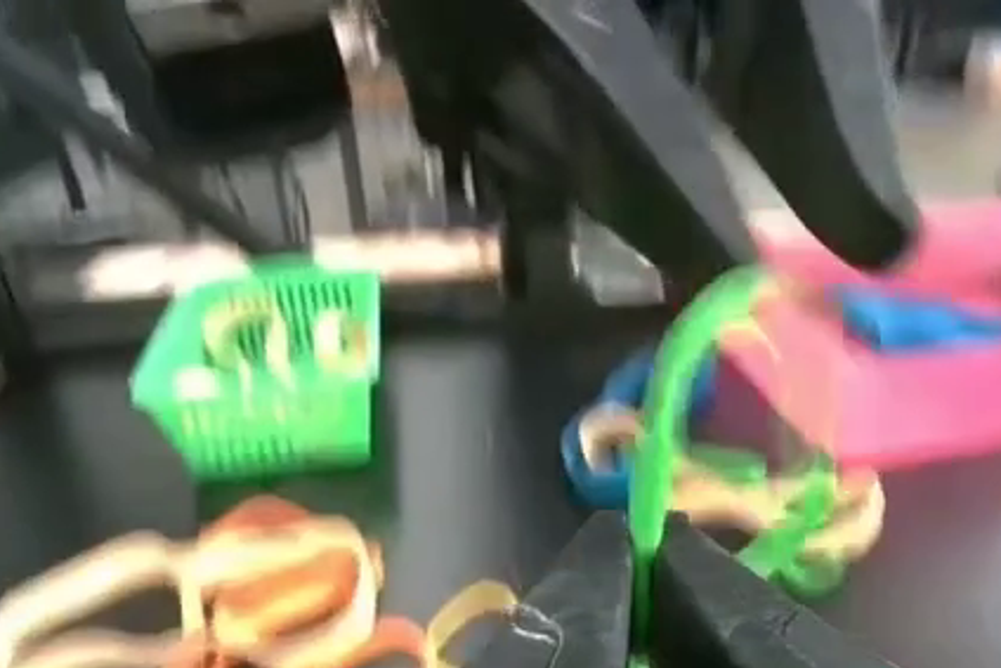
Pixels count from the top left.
The distance between the lens and the magenta basket seen at (895, 411) is 0.379 metres.
To grasp the bright green basket seen at (260, 414), the gripper must open about 0.117 metres.
From the magenta basket seen at (895, 411) to the bright green basket seen at (260, 414) it is 0.311 metres.
The distance from the camera to the bright green basket seen at (260, 414) is 0.372 metres.
